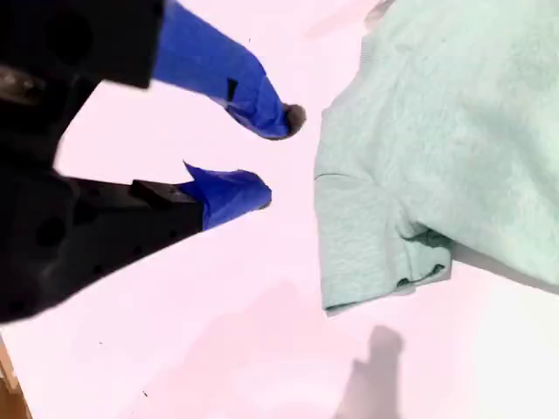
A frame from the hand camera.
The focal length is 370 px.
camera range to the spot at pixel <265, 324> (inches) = 8
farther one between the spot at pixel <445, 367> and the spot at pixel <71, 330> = spot at pixel <71, 330>
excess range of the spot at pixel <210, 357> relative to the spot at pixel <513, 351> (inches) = 3
